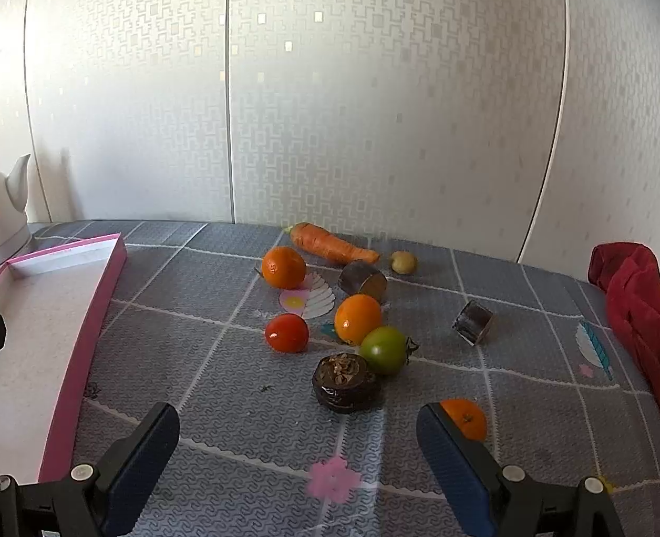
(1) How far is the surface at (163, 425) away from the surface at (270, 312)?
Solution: approx. 0.189 m
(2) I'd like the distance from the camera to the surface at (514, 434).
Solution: approx. 0.180 m
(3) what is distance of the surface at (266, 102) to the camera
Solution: approx. 0.341 m
